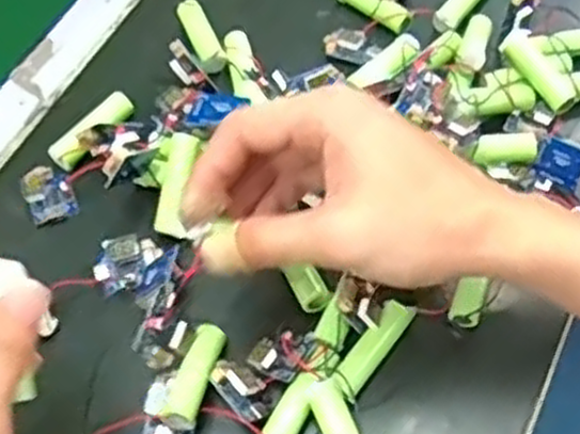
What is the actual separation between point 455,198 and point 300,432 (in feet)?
0.402

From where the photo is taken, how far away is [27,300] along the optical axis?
0.290 metres

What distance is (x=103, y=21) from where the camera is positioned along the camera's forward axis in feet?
1.687

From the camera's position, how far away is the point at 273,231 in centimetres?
30.9

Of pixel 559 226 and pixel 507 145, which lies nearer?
pixel 559 226

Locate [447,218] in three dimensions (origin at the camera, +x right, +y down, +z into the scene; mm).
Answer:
(58, 0, 297)

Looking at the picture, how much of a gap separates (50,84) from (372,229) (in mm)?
269

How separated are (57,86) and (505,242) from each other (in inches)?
11.66

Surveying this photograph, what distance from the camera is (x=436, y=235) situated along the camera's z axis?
29.9 cm

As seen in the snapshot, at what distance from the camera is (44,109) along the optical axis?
0.483m

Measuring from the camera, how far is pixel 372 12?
0.483m

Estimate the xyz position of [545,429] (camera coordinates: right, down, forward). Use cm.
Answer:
(34.5, 28.7, 106.1)

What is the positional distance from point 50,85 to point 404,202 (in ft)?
0.901

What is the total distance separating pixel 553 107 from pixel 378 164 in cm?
17.1

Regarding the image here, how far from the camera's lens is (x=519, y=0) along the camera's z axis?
453mm

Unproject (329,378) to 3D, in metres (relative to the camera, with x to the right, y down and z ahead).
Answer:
(0.017, 0.068, 0.341)

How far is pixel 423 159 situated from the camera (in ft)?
0.973

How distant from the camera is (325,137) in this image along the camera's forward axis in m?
0.306

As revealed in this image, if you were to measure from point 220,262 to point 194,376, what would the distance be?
0.191ft
